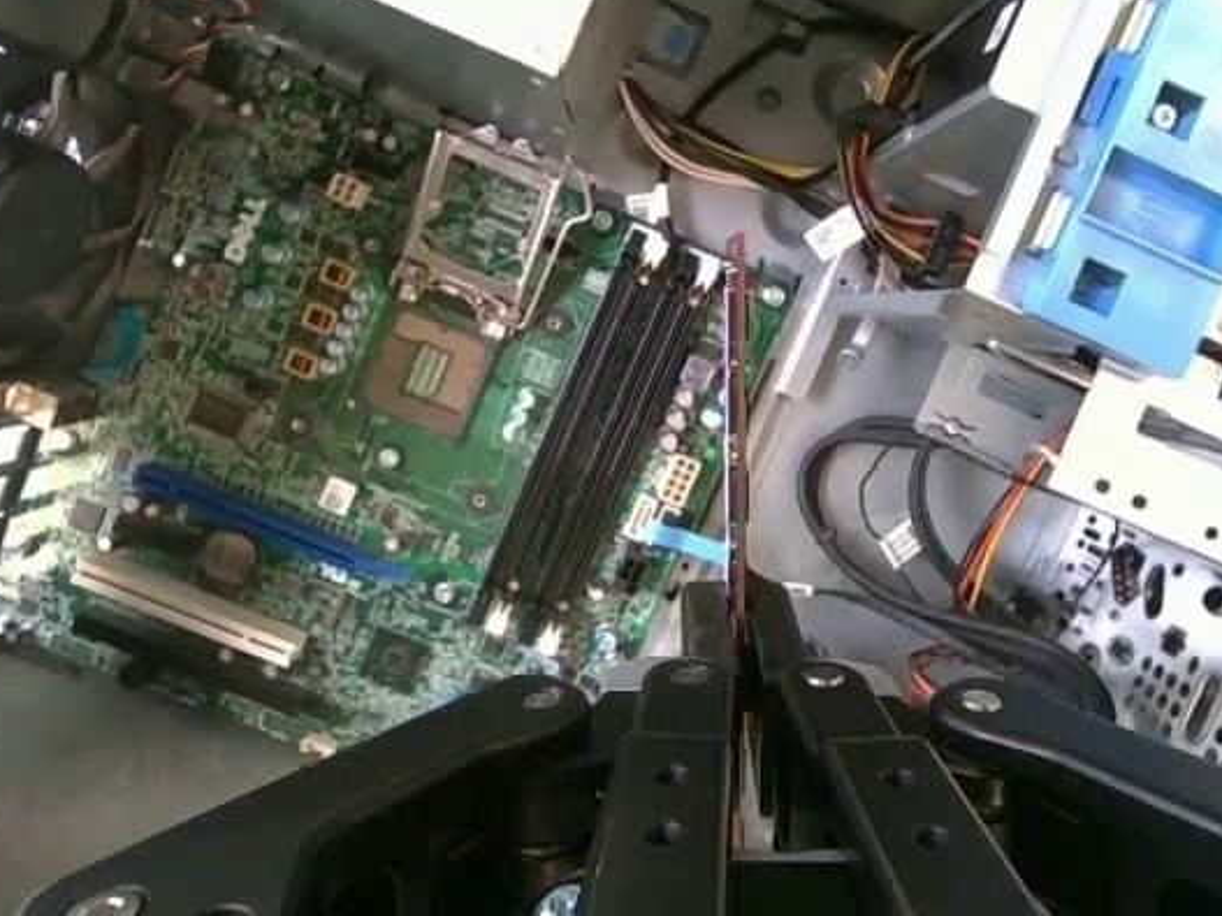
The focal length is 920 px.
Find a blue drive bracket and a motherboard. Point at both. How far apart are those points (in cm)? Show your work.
Blue drive bracket: pixel (1176, 133), depth ≈ 20.9 cm
Motherboard: pixel (374, 469), depth ≈ 35.3 cm
Difference in the image plane ≈ 24.9 cm
Depth difference = 35.3 - 20.9 = 14.4 cm
Total distance = √(difference in the image plane² + depth difference²) = √(24.9² + 14.4²) = 28.8 cm
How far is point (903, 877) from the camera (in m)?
0.074
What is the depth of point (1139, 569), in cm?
33.4
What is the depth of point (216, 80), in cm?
32.6
